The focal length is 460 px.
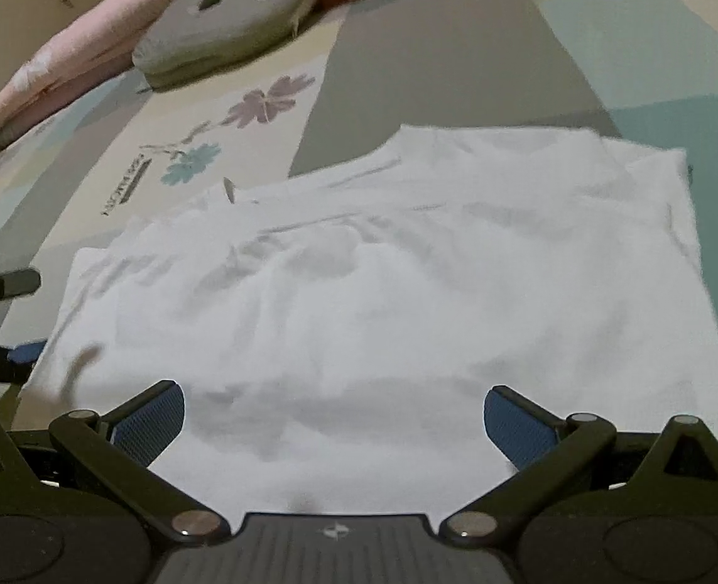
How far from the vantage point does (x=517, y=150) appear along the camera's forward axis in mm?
265

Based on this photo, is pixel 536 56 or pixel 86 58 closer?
pixel 536 56

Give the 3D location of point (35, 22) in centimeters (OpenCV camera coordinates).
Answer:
(-165.4, -138.1, 168.4)

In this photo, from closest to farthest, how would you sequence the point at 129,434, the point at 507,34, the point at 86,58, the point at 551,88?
the point at 129,434
the point at 551,88
the point at 507,34
the point at 86,58

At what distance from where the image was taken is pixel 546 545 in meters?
0.05

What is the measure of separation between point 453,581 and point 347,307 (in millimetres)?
191

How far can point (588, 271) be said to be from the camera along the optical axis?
7.57 inches

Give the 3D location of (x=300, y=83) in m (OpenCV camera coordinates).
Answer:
(-0.062, -0.224, 0.470)

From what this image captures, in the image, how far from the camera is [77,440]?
0.07 m

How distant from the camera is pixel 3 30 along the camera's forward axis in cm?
150.9

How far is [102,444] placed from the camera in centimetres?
7.5

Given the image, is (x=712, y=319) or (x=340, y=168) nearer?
(x=712, y=319)

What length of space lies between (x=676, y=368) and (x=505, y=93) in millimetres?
255

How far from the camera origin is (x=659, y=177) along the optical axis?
21.2 cm

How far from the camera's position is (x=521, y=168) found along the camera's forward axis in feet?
0.83

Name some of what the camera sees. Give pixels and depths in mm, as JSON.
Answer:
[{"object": "bed", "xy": [698, 54], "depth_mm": 278}, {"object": "white T-shirt", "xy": [390, 288], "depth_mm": 233}, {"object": "pillows", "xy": [227, 18], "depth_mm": 571}]

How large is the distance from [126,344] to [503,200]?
24.6cm

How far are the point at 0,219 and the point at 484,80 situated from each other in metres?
0.79
